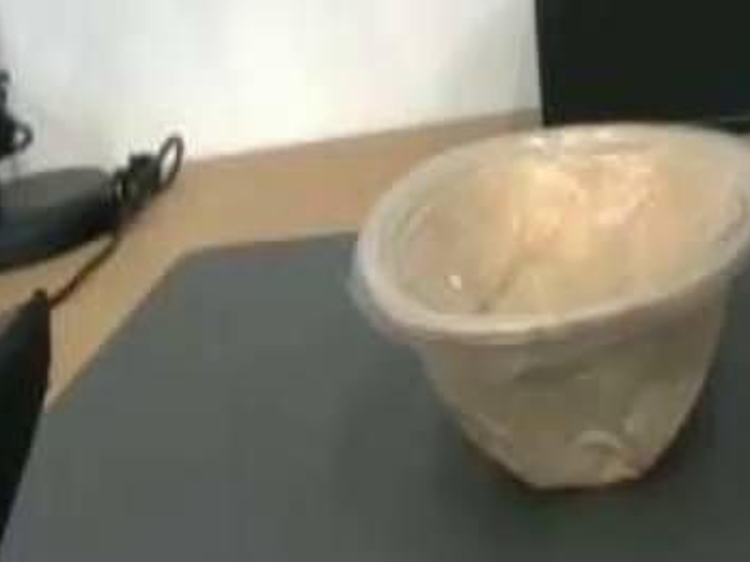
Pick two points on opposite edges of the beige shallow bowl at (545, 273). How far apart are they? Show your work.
Actual size ≈ 13.3 cm
Edge pixels: (378, 202), (715, 346)
Apparent size = √((715 - 378)² + (346 - 202)²) = 366 px
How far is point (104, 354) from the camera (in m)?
0.572
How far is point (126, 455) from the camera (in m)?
0.470
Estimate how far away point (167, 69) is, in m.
0.919
